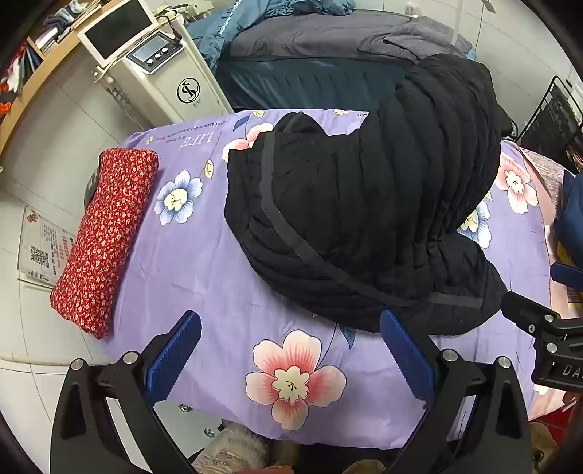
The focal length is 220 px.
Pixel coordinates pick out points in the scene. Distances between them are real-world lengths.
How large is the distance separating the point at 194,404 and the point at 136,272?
308mm

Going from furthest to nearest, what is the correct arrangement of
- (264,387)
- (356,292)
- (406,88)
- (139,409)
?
(264,387)
(356,292)
(406,88)
(139,409)

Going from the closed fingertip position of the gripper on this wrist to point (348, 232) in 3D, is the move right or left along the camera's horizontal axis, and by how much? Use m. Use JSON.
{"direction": "right", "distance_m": 0.043}

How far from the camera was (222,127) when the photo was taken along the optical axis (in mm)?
498

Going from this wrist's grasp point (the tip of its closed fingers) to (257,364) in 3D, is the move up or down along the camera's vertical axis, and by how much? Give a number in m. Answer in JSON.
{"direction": "down", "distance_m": 0.152}

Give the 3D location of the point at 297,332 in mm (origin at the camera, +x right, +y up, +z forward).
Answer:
(10, -131, 319)

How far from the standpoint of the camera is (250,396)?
29.9 centimetres

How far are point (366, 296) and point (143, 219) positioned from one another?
1.680 ft

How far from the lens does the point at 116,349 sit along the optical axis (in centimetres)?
36.8

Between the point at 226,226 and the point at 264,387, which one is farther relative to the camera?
the point at 226,226

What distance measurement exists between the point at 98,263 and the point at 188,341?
0.449 metres

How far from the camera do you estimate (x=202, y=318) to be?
13.98 inches

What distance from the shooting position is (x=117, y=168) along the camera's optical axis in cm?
42.8

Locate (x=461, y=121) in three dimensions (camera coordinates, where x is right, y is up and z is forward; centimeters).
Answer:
(13.2, 9.6, 11.5)

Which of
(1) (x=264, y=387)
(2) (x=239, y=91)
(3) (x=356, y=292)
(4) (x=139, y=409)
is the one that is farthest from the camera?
(2) (x=239, y=91)

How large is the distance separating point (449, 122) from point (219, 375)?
1.450 feet

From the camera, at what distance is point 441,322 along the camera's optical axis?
0.819 feet

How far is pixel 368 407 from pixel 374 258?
0.253 metres

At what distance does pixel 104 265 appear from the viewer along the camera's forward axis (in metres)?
0.361

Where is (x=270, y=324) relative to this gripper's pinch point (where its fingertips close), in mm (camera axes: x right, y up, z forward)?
(-31, -88, 200)

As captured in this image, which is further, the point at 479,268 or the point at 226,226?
the point at 226,226

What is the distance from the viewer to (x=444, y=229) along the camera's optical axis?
0.638 feet

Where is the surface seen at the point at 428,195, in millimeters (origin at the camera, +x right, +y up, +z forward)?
(103, 37, 143)

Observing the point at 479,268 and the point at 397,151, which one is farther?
the point at 479,268

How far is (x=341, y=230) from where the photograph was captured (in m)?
0.166

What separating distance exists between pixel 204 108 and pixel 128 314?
1.021m

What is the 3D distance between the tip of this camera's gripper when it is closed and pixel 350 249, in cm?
7.0
